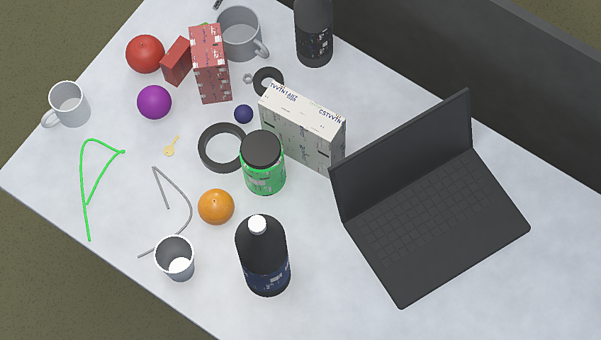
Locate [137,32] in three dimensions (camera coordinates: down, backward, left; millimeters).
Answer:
(-289, -2285, 343)

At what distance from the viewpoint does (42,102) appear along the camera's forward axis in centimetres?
325.9

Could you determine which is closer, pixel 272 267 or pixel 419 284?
pixel 272 267

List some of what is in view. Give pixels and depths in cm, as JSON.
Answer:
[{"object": "box", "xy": [303, 127], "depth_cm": 198.3}, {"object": "jar", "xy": [263, 162], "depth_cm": 200.2}]

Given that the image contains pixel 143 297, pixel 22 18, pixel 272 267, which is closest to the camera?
pixel 272 267

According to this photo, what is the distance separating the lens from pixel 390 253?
207.7cm

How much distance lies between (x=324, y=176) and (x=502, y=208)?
0.353m

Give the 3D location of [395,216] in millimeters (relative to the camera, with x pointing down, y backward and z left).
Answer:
(90, -2104, -184)

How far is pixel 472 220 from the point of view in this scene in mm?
2097

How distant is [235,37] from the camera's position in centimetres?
226.9

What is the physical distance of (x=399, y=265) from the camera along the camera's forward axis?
6.787 feet

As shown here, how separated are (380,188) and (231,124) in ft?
1.089

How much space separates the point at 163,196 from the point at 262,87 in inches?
11.85

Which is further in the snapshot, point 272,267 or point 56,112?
point 56,112

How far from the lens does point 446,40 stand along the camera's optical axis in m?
2.204

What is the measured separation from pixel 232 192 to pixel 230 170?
0.144 feet

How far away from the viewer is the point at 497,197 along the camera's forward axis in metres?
2.112

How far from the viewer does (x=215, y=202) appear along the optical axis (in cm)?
206.9
